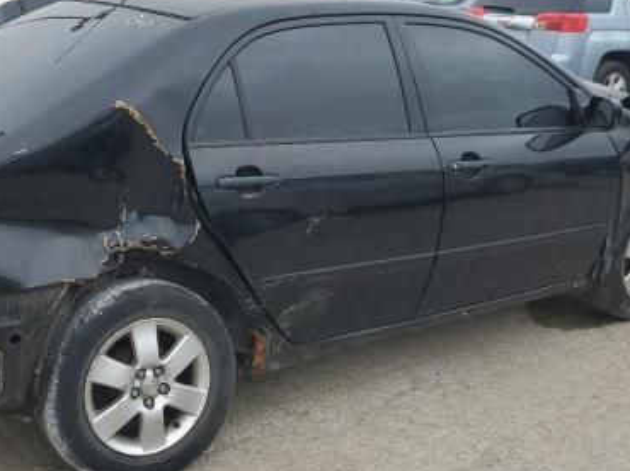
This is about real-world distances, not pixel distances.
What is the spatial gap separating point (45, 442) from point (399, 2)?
223cm

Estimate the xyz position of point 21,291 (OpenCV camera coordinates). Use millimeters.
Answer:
(-870, 167, 2585)

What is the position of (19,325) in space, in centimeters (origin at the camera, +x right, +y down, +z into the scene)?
(-88, 27, 261)

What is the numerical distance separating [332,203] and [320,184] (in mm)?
87

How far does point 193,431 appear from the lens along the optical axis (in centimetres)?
303

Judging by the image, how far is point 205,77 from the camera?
299 cm

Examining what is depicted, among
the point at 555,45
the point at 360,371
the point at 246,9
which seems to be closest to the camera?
the point at 246,9

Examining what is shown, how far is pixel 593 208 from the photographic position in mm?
4185

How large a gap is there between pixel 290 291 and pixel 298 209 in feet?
0.99

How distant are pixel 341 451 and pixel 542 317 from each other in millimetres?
1841

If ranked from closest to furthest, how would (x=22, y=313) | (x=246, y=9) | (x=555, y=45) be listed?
(x=22, y=313) < (x=246, y=9) < (x=555, y=45)

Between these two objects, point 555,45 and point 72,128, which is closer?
point 72,128

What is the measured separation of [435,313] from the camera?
3.76 m

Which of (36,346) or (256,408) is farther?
(256,408)

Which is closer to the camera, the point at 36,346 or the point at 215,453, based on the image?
the point at 36,346

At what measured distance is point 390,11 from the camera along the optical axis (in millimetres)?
3574

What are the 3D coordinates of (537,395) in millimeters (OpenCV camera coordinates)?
(931, 674, 3867)

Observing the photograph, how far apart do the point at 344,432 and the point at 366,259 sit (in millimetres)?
675

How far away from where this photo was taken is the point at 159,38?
9.84 ft

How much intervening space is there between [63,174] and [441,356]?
7.14 ft

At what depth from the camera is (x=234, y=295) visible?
3103mm

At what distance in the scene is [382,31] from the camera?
3.51 m

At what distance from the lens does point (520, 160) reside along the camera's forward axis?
382 cm
